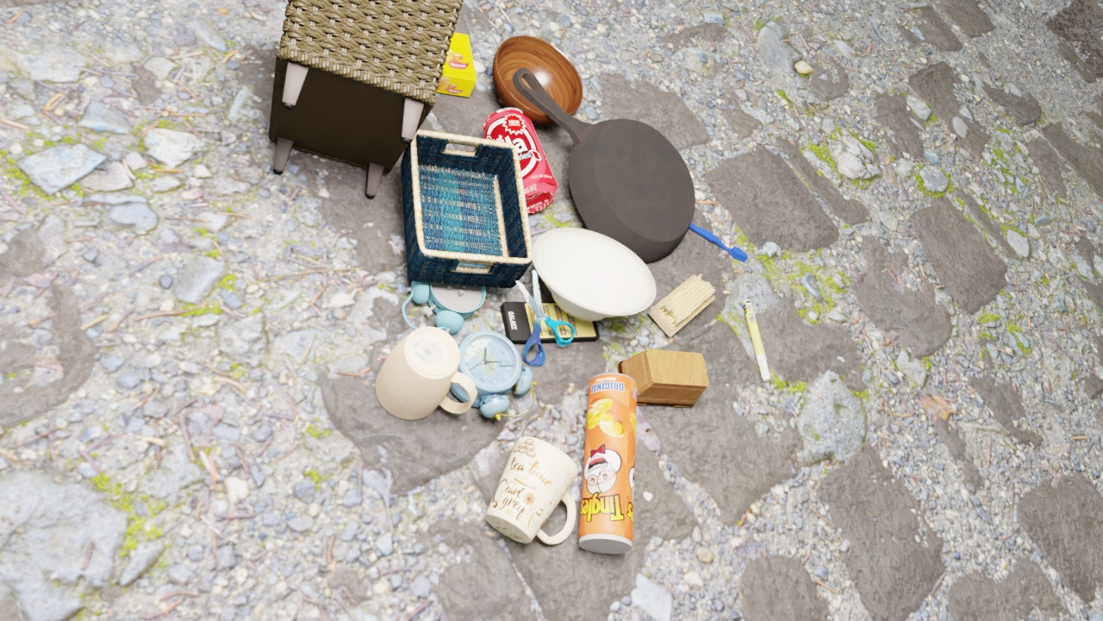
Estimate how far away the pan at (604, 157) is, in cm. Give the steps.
Opposite edges: (514, 85), (694, 190)
Actual span across the line of sight ~ 30.7 cm
Span in the image = sqrt((694 - 514)**2 + (190 - 85)**2) = 208 px
Focal length ~ 790 px
Depth = focal length * actual span / span in the image = 790 * 30.7 / 208 = 116.6 cm
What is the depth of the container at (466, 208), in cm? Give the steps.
Opposite edges: (466, 136), (466, 285)
Actual span across the line of sight ~ 18.9 cm
Span in the image = 285 - 136 = 149 px
Depth = focal length * actual span / span in the image = 790 * 18.9 / 149 = 100.2 cm
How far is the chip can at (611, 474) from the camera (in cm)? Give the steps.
Opposite edges: (615, 373), (604, 553)
Actual span across the line of sight ~ 22.0 cm
Span in the image = sqrt((615 - 604)**2 + (553 - 373)**2) = 180 px
Depth = focal length * actual span / span in the image = 790 * 22.0 / 180 = 96.6 cm
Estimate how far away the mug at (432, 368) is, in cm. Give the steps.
Opposite edges: (375, 384), (475, 385)
Actual span across the line of sight ~ 11.4 cm
Span in the image = sqrt((475 - 375)**2 + (385 - 384)**2) = 100 px
Depth = focal length * actual span / span in the image = 790 * 11.4 / 100 = 90.1 cm
